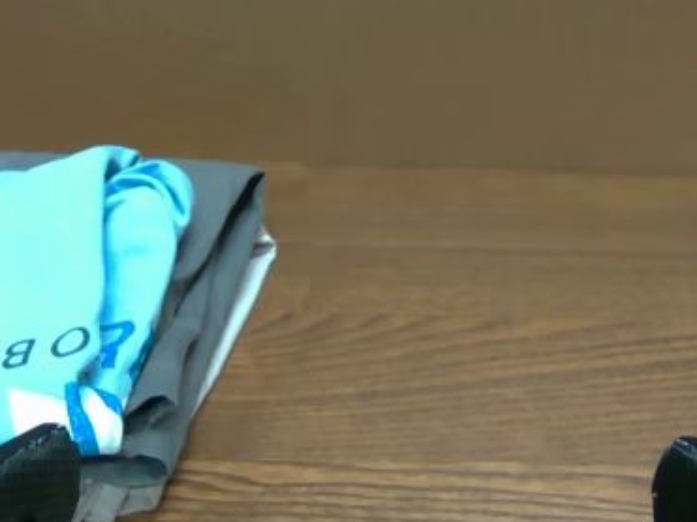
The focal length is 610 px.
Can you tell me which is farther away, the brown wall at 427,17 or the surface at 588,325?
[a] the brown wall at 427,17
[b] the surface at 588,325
[a]
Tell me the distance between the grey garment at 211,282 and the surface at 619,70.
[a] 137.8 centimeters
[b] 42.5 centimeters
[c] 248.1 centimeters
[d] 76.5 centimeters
[b]
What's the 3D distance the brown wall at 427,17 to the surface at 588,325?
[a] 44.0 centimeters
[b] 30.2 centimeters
[b]
